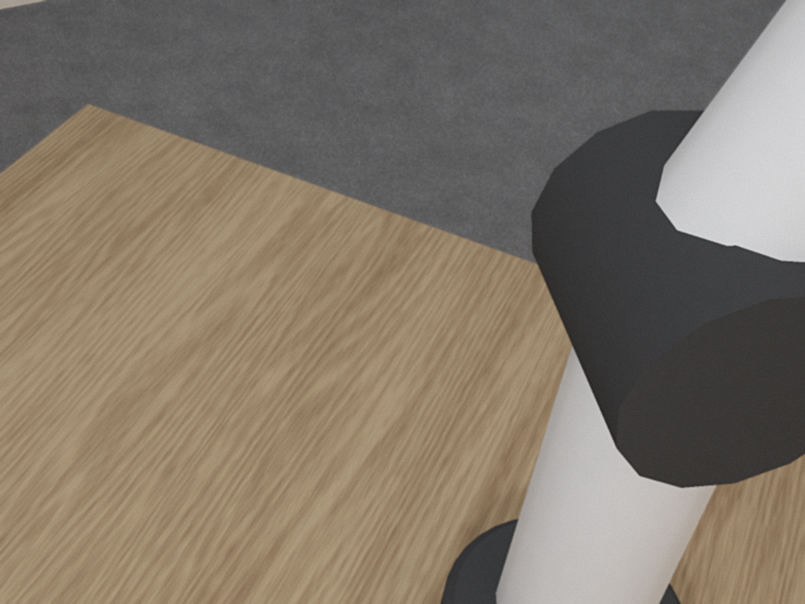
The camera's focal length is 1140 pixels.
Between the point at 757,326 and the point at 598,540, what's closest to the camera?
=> the point at 757,326
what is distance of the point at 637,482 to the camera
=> around 32.5cm
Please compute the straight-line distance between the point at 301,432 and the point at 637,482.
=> around 21.8cm
